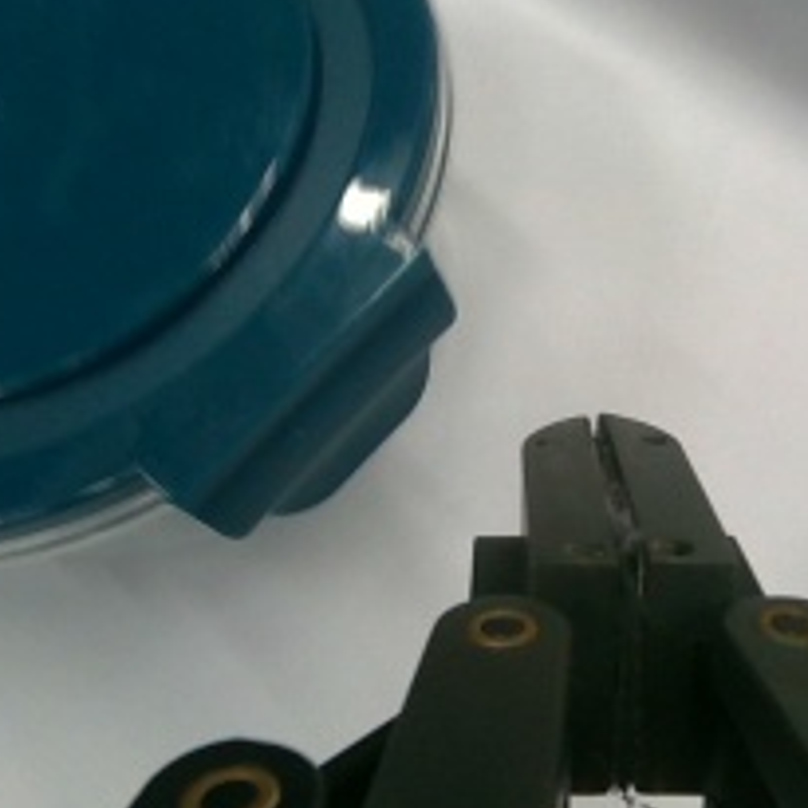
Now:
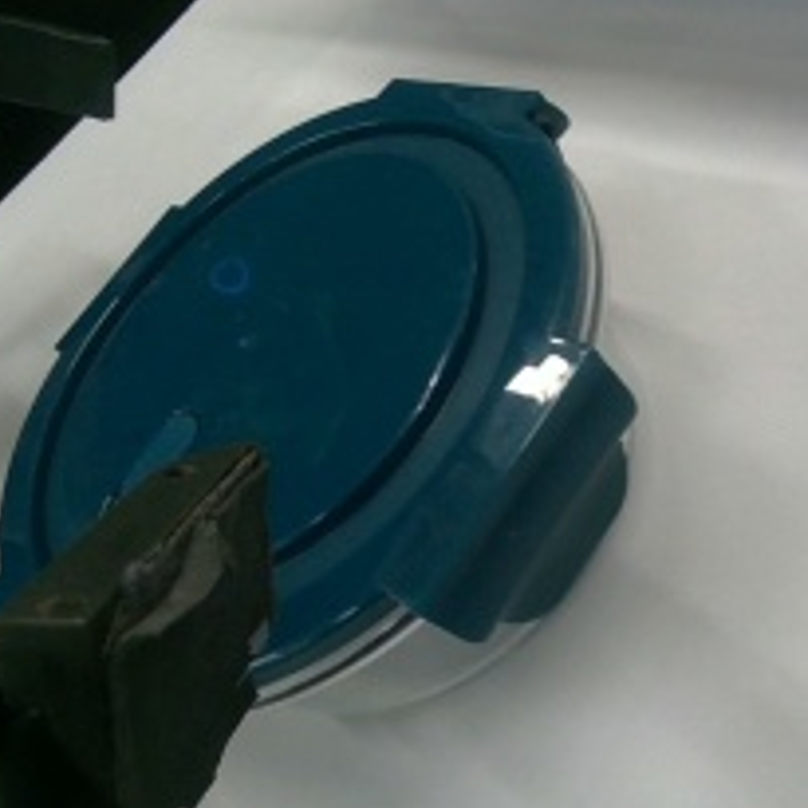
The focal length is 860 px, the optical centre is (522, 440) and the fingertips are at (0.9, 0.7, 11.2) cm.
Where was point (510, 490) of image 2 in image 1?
[304, 387]
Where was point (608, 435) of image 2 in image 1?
[418, 344]
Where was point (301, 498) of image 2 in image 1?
[49, 329]
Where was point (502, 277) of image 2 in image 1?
[337, 122]
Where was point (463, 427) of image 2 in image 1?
[263, 293]
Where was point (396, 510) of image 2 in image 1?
[169, 376]
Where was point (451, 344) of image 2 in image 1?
[264, 187]
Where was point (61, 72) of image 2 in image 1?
out of view
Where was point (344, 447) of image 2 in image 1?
[113, 278]
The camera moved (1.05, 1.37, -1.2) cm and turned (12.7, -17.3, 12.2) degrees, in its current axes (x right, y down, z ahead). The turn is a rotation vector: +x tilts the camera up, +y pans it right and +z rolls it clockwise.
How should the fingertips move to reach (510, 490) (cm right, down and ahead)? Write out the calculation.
In image 1: (304, 387)
Lens distortion: small
With the camera's turn undone = (304, 387) rotated by (-12.7, 17.3, -12.2) degrees = (580, 597)
Parallax in y = 597 - 490 = 107 px
Pixels from centre = 597 - 440 = 157 px
Depth = (focal length * move down - pixels from centre * move ahead) / parallax = (860 * 1.37 - 157 * (-1.2)) / 107 = (1178.2 - (-188.4)) / 107 = 1366.6 / 107 = 12.8 cm
Right of the camera = (x - centre x) * depth / focal length = (510 - 522) * 12.8 / 860 = -0.2 cm
Down from the camera = (y - centre y) * depth / focal length = (490 - 440) * 12.8 / 860 = 0.7 cm
From the fingertips = (right, down, depth) - fingertips = (-0.2, 0.7, 12.8) - (0.9, 0.7, 11.2) = (-1.1, 0.0, 1.6) cm
Between the fingers? maybe
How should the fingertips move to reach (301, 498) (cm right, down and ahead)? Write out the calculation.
In image 1: (49, 329)
Lens distortion: small
With the camera's turn undone = (49, 329) rotated by (-12.7, 17.3, -12.2) degrees = (352, 588)
Parallax in y = 588 - 498 = 90 px
Pixels from centre = 588 - 440 = 148 px
Depth = (focal length * move down - pixels from centre * move ahead) / parallax = (860 * 1.37 - 148 * (-1.2)) / 90 = (1178.2 - (-177.6)) / 90 = 1355.8 / 90 = 15.1 cm
Right of the camera = (x - centre x) * depth / focal length = (301 - 522) * 15.1 / 860 = -3.9 cm
Down from the camera = (y - centre y) * depth / focal length = (498 - 440) * 15.1 / 860 = 1.0 cm
From the fingertips = (right, down, depth) - fingertips = (-3.9, 1.0, 15.1) - (0.9, 0.7, 11.2) = (-4.8, 0.3, 3.9) cm
Between the fingers? no
